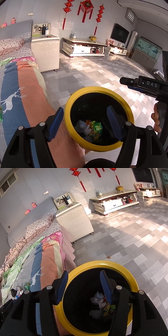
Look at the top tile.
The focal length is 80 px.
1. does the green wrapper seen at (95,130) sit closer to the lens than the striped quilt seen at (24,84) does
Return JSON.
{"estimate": false}
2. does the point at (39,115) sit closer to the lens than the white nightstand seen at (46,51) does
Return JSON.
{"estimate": true}
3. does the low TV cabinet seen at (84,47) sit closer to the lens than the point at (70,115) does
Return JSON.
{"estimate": false}
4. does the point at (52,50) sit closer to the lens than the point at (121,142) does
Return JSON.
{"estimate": false}
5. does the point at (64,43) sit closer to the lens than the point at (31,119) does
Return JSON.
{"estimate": false}
